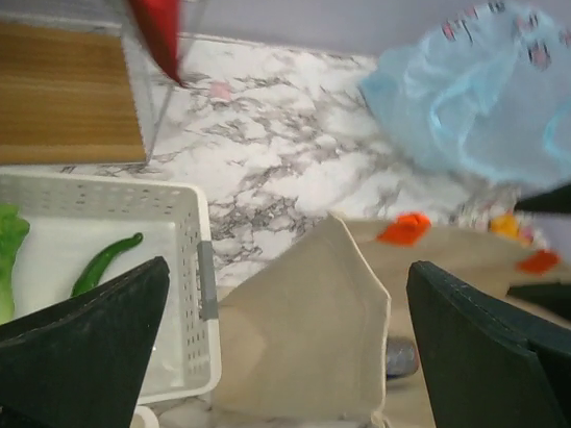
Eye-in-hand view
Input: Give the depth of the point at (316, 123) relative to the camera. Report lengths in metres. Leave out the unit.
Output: 0.675
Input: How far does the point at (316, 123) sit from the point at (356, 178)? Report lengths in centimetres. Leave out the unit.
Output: 11.4
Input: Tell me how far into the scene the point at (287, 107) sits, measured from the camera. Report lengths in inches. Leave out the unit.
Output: 26.2
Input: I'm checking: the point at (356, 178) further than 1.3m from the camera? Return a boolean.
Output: false
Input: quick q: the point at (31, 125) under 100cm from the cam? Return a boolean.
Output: true
